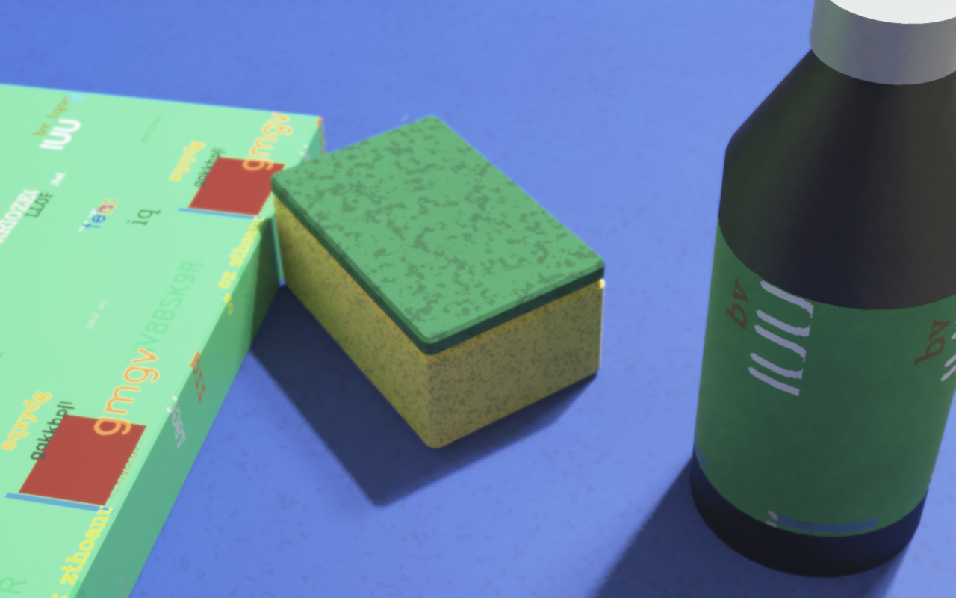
How far does the sponge at (439, 277) lie from the point of view of this shot (metres)? A rough figure will do. Answer: 0.37 m
Give me the range from the camera to the bottle at (834, 297). Report lengths in metres. A rough figure will do. Answer: 0.29 m
I'm trying to figure out if the spot at (119, 98) or the spot at (789, 541) is closer to the camera. Which? Answer: the spot at (789, 541)
I'm trying to figure out if the spot at (302, 211) or the spot at (801, 42) is closer to the camera. Which? Answer: the spot at (302, 211)
I want to know how far the spot at (157, 559) is from the camera. Report lengths in metres. A rough figure will do. Answer: 0.36 m
What distance is the spot at (930, 306) from the camera at (metres)? A rough figure will do. Answer: 0.30 m
From where this photo was taken, how far away is the spot at (506, 322) (metres)? A rough figure will do. Answer: 0.37 m
